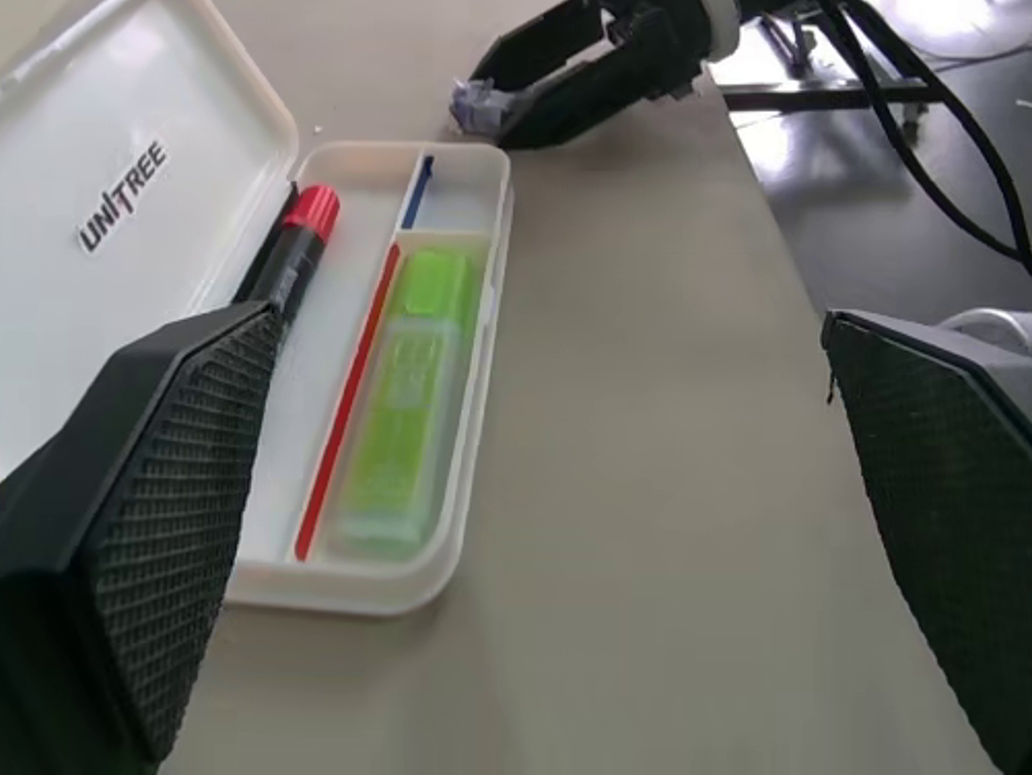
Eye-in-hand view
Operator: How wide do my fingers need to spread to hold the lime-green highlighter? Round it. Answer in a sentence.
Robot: In reality, the lime-green highlighter is 1 inch wide.
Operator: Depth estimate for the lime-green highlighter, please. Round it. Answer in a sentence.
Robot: Measured from the camera, the lime-green highlighter is 9 inches away.
